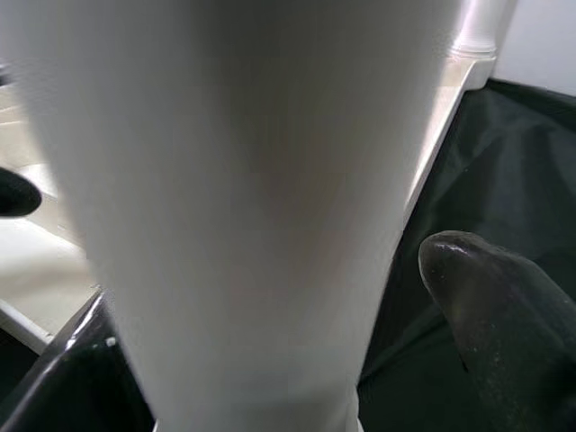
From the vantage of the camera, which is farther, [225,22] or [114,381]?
[114,381]

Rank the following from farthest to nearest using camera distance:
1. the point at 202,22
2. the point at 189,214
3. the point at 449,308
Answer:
the point at 449,308 > the point at 189,214 > the point at 202,22

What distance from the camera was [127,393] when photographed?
0.210 feet

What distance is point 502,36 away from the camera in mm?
463

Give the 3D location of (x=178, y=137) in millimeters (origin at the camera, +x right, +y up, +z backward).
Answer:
(-13, 9, -45)

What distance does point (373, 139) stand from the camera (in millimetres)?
58

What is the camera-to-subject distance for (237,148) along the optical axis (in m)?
0.051

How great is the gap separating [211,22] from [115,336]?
0.172 ft

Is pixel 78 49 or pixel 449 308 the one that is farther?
pixel 449 308

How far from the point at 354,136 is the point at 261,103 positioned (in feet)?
0.045

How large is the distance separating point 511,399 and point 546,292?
2.0cm

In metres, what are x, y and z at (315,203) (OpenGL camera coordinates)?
(0.005, 0.001, -0.065)

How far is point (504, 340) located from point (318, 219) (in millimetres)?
41

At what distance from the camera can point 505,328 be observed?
6.6 centimetres

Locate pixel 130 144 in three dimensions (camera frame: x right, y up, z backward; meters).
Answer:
(-0.020, 0.008, -0.046)

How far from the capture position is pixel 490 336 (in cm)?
6.8

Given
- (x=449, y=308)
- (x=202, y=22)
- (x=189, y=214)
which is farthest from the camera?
(x=449, y=308)

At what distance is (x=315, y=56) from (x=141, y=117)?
2.1 cm

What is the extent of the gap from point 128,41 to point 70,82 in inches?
0.96

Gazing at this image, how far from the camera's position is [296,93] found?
0.145 feet

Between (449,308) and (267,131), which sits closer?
(267,131)

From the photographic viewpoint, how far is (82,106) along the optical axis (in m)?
0.054

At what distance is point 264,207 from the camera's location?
0.204 feet
